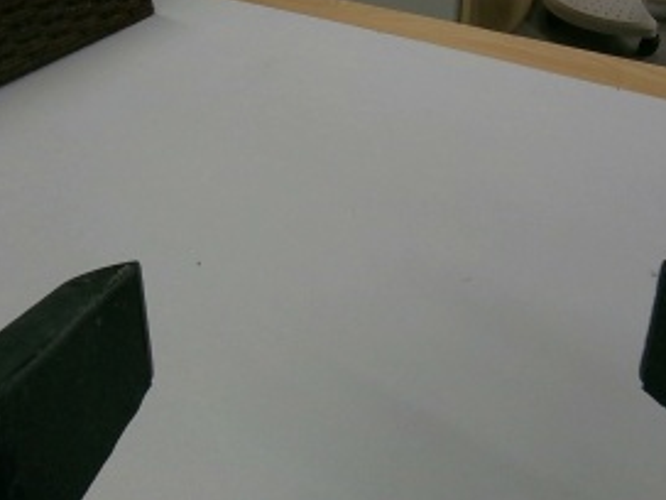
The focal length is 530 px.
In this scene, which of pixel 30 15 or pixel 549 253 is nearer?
pixel 549 253

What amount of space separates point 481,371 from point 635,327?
0.073 m

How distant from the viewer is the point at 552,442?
0.194 m

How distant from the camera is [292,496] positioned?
18.8 centimetres

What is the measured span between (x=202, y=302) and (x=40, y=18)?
32.6 centimetres

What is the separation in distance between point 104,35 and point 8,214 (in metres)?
0.241

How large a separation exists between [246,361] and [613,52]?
1.768 meters

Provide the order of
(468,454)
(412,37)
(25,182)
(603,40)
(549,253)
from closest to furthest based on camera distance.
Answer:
(468,454) < (549,253) < (25,182) < (412,37) < (603,40)

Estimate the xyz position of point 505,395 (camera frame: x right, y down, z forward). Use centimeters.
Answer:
(6.8, 5.8, 20.9)

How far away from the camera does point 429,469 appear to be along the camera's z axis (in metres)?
0.191

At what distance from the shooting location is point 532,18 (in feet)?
5.957

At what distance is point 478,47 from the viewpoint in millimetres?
464

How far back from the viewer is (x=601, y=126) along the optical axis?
0.337 meters

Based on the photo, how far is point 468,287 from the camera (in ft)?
0.821

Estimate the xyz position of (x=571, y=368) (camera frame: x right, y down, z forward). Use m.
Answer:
(0.098, 0.049, 0.215)

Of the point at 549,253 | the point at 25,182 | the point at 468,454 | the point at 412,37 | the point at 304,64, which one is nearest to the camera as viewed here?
the point at 468,454

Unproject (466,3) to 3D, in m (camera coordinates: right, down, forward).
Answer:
(0.358, -0.660, 1.408)

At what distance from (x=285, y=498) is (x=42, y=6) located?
43.1 centimetres

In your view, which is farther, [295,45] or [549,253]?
[295,45]

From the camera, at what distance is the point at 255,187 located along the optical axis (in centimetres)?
31.5

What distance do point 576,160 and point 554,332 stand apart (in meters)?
0.132

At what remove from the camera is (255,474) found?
0.195 metres

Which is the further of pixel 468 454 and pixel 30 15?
pixel 30 15
